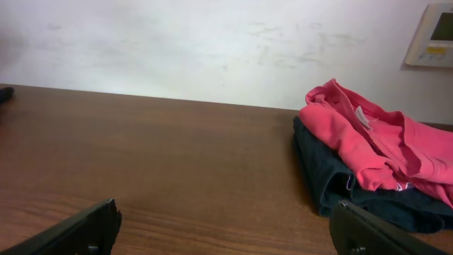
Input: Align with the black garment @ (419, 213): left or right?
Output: right
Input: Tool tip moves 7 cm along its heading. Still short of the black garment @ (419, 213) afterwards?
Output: yep
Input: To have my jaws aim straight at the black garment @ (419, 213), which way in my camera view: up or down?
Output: down
